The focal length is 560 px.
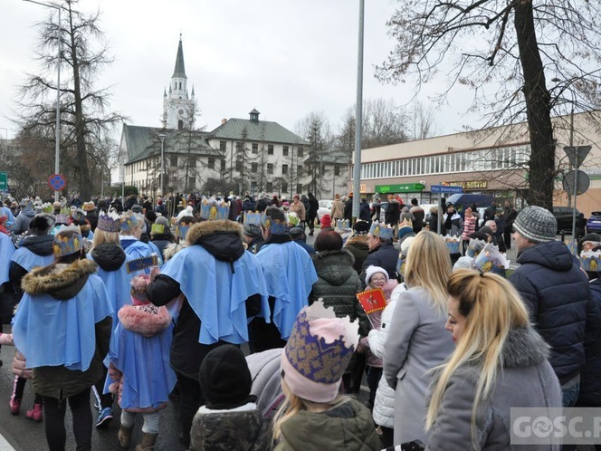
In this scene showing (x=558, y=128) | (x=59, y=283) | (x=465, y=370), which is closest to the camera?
(x=465, y=370)

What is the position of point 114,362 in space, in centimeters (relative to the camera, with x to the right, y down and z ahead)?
(-154, 114, 466)

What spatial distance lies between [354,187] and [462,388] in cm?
1382

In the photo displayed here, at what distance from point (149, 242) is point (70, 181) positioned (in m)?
33.8

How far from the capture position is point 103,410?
5.31m

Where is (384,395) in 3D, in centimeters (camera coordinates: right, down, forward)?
(56, 114, 380)

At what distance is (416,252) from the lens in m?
3.43

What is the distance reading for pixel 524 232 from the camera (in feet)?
13.1

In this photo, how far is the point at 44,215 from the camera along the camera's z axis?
20.7ft

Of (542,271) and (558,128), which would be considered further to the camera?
(558,128)

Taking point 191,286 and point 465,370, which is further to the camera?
point 191,286

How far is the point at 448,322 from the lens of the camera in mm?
2407

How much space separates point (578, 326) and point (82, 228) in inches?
318

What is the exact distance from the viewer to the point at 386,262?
6.80 meters

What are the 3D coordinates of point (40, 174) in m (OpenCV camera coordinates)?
(-16.82, -3.30, 36.17)

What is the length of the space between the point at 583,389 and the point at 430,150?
198 ft

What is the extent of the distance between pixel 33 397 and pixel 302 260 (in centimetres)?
324

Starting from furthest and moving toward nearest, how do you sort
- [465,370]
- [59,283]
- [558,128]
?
[558,128]
[59,283]
[465,370]

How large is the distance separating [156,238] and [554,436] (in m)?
5.85

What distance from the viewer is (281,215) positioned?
5634 millimetres

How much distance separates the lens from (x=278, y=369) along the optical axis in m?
2.69

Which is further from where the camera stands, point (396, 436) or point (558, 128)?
point (558, 128)

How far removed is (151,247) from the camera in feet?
19.1
